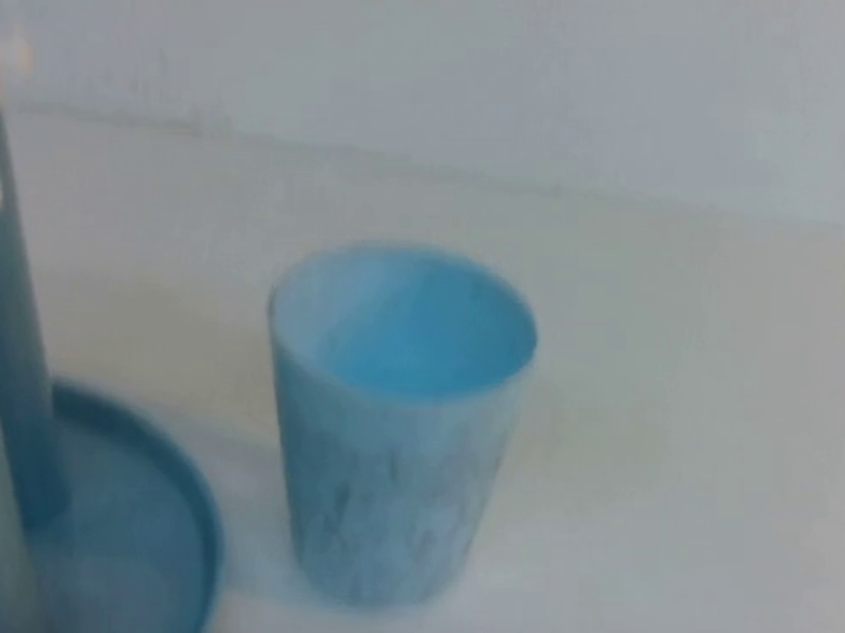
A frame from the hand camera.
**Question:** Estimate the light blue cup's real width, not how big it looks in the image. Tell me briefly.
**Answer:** Side to side, the width of the light blue cup is about 6.7 centimetres.

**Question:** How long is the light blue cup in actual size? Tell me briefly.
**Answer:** Measured along its longest side, the light blue cup is about 11.2 centimetres.

